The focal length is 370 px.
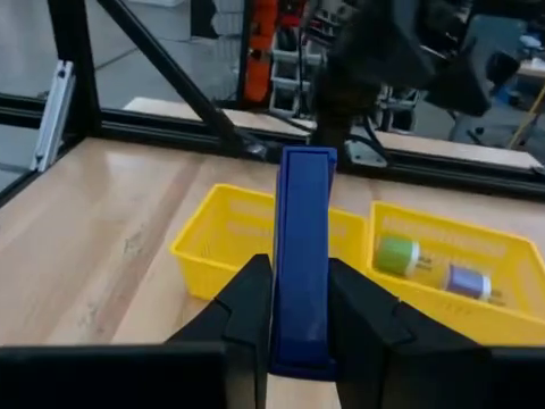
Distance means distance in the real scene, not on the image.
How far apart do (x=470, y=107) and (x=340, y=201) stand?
0.710 ft

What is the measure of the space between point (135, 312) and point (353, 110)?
36.5 centimetres

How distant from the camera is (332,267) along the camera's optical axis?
95mm

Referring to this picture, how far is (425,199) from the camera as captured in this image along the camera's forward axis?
499 mm

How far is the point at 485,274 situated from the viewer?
36.6cm

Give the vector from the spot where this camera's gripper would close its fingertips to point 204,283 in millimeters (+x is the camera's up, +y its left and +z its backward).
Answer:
(-45, 61, -186)

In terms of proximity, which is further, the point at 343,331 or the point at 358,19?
the point at 358,19

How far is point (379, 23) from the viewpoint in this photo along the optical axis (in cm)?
26.6

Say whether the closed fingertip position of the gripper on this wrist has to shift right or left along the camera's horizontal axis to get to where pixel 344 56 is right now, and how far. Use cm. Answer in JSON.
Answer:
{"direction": "right", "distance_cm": 4.9}

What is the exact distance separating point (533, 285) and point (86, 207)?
0.439 meters

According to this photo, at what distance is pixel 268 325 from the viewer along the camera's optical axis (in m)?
0.075

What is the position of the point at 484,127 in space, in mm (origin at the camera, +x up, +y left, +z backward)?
(569, -1568, -2775)

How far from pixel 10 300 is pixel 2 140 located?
1.076 ft

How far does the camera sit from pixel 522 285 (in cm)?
33.1

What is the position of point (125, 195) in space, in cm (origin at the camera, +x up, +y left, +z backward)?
(1.0, 17.3, -42.3)

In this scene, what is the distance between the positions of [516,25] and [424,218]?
1865 millimetres

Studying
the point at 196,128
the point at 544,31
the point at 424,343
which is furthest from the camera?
the point at 544,31

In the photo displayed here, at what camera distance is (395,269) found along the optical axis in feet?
1.165

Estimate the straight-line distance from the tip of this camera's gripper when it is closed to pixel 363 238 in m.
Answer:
0.239

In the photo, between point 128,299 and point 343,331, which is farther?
point 128,299

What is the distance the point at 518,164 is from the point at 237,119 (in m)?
0.457

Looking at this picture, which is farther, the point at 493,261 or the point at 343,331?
the point at 493,261

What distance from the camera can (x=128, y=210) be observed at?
0.402 m

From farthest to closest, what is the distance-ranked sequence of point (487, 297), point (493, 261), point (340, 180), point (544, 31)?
point (544, 31) → point (340, 180) → point (493, 261) → point (487, 297)

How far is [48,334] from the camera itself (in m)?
0.267

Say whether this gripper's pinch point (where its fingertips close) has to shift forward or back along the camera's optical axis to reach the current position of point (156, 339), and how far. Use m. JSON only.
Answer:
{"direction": "forward", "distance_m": 0.168}

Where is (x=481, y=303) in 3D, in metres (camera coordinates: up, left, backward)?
(-0.074, -0.155, -0.276)
